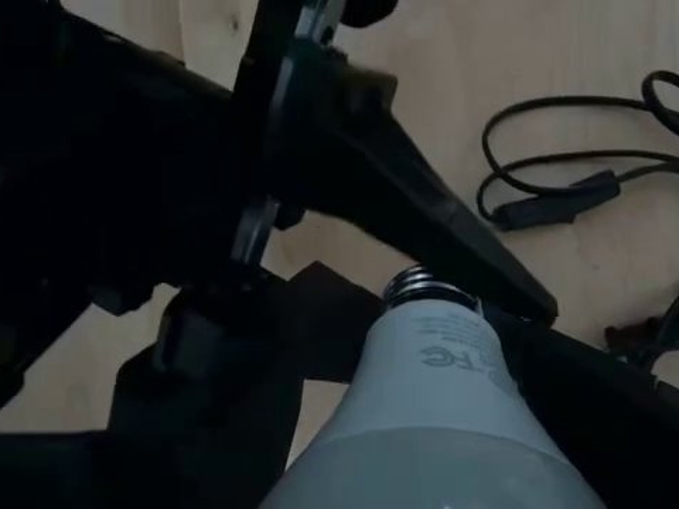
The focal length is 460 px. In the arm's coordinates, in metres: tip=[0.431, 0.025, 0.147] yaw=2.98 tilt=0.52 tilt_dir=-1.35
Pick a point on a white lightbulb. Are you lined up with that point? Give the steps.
White lightbulb: pixel (439, 389)
Where the gripper would land: (410, 335)
Offset right in the picture: about 0.008 m
Offset up in the picture: about -0.007 m
Picture right, in the arm's axes = (cos(yaw), sin(yaw)) = (cos(2.98), sin(2.98)) = (-0.987, 0.161)
Picture up, in the arm's axes = (-sin(yaw), cos(yaw)) = (-0.161, -0.987)
Move = offset right * picture right + offset up * picture up = 0.008 * (-0.987, 0.161) + (-0.007) * (-0.161, -0.987) = (-0.007, 0.008) m
New position = tip + move = (0.431, 0.025) + (-0.007, 0.008) = (0.424, 0.033) m
Length of the move = sqrt((-0.007)^2 + 0.008^2) = 0.011 m
Lined up (within 0.02 m)? 0.011 < 0.02, so yes
